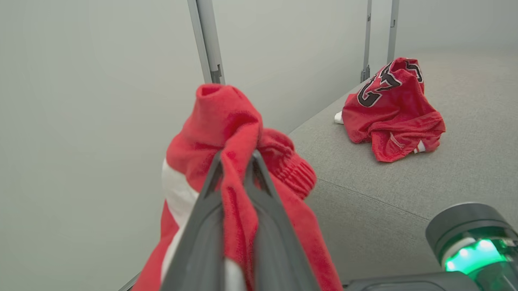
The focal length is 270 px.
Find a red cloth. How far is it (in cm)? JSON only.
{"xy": [392, 117], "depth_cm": 48.2}
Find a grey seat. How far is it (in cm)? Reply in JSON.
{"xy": [509, 161], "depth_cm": 39.6}
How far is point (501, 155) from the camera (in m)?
0.411
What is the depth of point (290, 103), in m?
1.040
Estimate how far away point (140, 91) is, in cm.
57.8
